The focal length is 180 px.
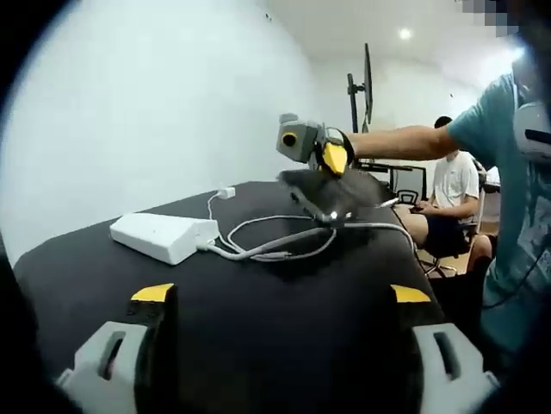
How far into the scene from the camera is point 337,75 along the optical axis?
2032mm

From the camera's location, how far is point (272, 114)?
1203mm

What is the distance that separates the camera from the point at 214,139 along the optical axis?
769mm

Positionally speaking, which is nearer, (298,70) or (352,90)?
(352,90)

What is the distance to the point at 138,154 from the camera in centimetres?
45.0

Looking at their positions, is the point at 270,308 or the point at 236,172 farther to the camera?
the point at 236,172

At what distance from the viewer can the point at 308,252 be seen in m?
0.207

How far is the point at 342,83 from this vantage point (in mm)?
2055

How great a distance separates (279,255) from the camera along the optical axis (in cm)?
18.7

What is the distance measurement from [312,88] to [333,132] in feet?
7.555

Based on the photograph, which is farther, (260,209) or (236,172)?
(236,172)

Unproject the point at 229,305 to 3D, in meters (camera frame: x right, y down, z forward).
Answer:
(-0.039, 0.076, 0.123)

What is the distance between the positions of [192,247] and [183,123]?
614mm

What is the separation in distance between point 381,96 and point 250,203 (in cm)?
266.3

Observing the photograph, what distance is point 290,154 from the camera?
1.013ft

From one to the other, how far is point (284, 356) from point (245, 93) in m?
1.147

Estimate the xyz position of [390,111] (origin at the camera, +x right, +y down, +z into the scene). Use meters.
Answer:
(1.574, -1.357, 1.968)
